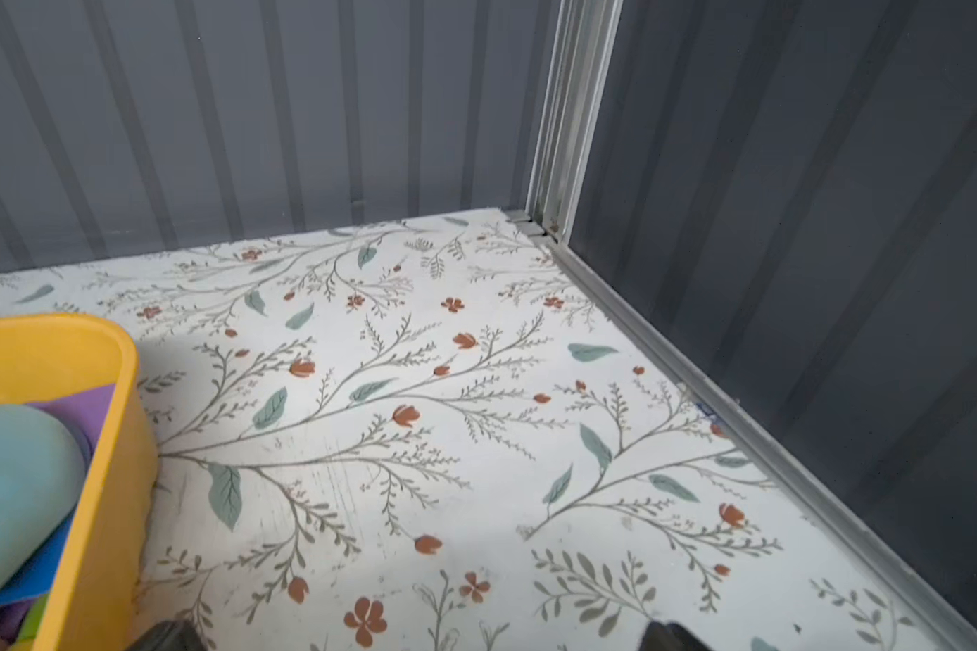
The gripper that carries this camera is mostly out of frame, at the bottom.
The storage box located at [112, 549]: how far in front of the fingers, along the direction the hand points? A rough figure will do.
~6 cm.
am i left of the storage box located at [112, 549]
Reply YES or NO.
NO.
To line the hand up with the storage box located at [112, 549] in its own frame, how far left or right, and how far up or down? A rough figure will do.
Left 11 cm; down 4 cm.
